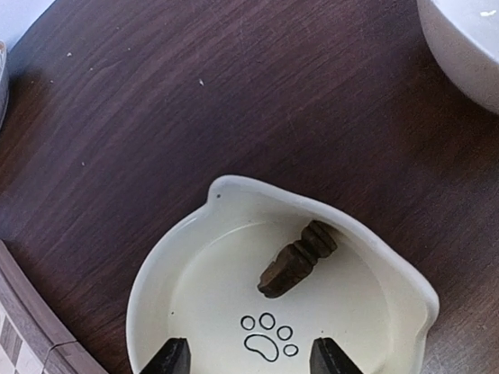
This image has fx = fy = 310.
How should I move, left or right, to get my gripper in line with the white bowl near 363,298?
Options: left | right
right
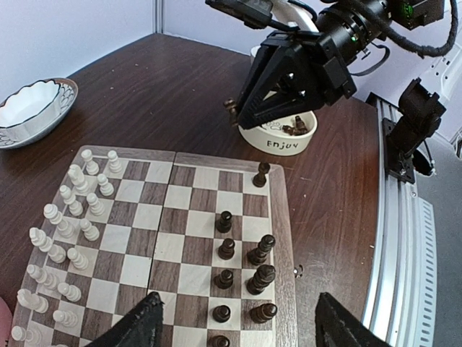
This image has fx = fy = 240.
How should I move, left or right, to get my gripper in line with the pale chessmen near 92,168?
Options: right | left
left
